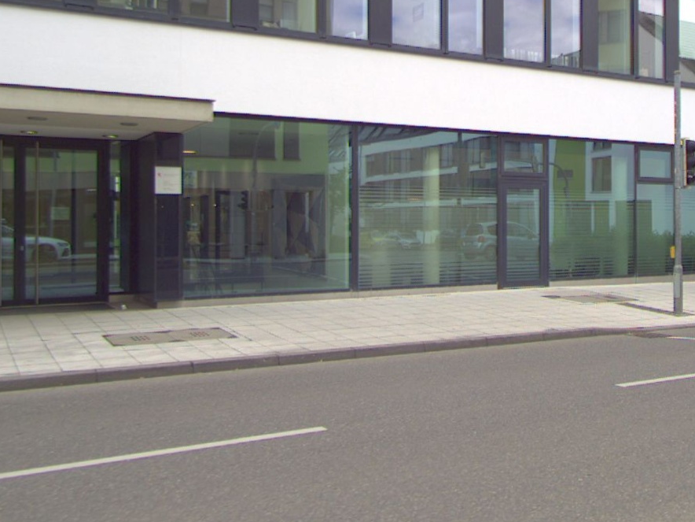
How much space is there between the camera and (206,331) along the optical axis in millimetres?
11251

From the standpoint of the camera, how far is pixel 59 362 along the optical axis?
9275mm

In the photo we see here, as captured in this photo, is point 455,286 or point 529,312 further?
point 455,286

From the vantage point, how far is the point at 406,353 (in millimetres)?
9934

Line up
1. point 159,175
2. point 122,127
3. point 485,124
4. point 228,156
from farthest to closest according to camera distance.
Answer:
point 228,156, point 485,124, point 159,175, point 122,127

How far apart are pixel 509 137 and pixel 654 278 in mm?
5416

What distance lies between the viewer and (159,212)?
42.5 feet

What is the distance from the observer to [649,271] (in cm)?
2096

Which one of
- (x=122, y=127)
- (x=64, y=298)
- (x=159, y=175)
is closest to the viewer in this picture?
(x=122, y=127)

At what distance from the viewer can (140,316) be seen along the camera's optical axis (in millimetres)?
12703

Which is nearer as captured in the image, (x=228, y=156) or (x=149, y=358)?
(x=149, y=358)

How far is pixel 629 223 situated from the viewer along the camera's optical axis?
21497mm

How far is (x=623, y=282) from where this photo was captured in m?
17.9

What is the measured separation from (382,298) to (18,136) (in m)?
6.80

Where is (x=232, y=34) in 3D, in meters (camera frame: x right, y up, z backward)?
(-1.96, 3.74, -13.26)

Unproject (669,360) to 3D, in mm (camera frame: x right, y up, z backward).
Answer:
(3766, -1118, -8864)

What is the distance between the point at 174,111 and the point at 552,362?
6.28 m

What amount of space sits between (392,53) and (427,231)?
200ft

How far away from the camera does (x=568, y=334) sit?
1113 centimetres

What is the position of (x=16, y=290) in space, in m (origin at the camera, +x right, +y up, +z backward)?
(-5.56, -0.46, -13.64)

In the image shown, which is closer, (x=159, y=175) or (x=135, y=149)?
(x=159, y=175)

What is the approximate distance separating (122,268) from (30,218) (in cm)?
174

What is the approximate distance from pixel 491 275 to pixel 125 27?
8.59 m
